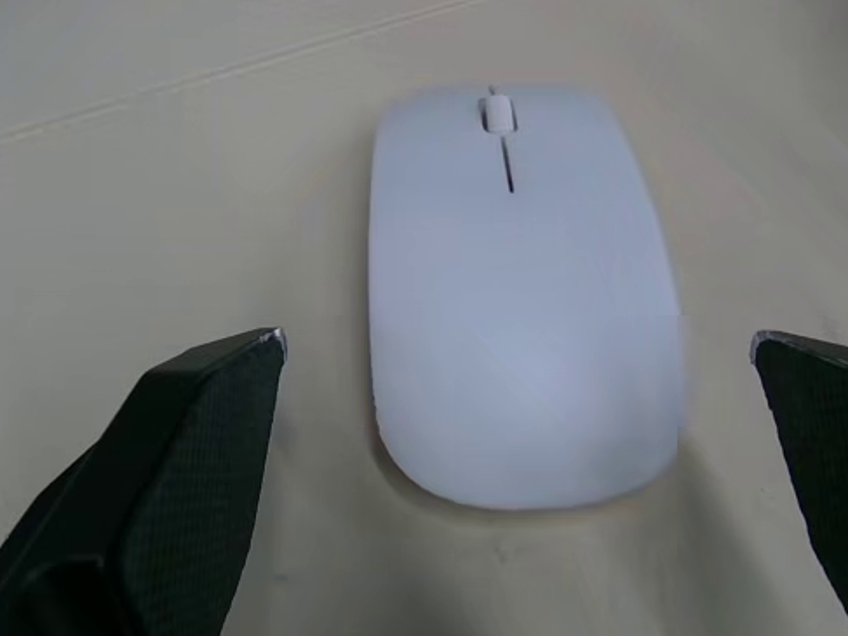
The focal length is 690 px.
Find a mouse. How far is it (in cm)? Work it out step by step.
Position in the image: (514, 298)
Edges: (367, 303), (675, 293)
Size in the image = √((675 − 367)² + (303 − 293)²) = 308 px
Real size ≈ 5.4 cm
Distance from the camera = focal length × real size ÷ size in the image = 690 × 5.4 ÷ 308 = 12.1 cm
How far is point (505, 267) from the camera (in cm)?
12.5
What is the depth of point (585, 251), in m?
0.13
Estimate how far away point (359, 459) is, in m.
0.12
